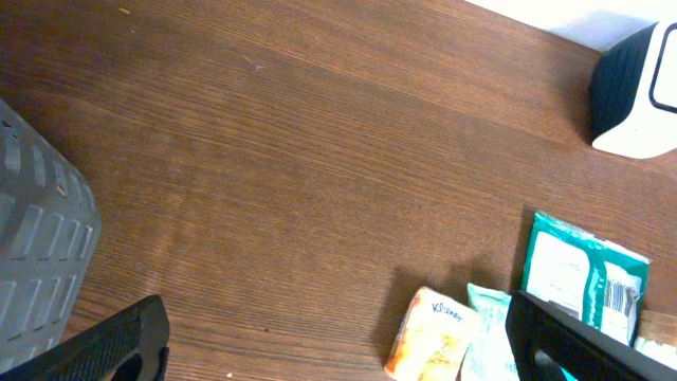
How far must the arm move sideways so the gripper is aligned with the grey basket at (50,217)?
Should be 155 mm to the left.
Is the gripper going to be short of the grey basket even after moving 200 mm in the direction it points?
no
